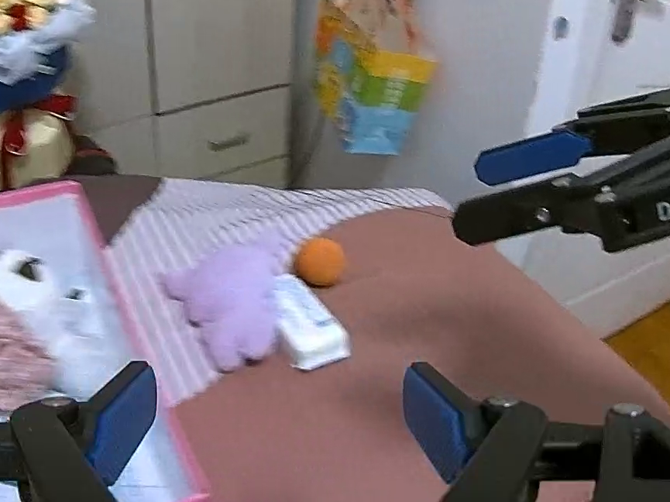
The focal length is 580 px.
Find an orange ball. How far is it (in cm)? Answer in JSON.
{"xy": [320, 263], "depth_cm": 48.4}
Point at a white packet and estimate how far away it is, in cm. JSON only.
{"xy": [309, 321], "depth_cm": 42.9}
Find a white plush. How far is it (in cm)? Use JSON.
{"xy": [19, 273], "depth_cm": 38.1}
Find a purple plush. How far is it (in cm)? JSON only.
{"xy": [228, 302], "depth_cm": 41.9}
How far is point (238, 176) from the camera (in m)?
1.364
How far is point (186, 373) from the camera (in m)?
0.406
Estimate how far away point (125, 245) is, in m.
0.520
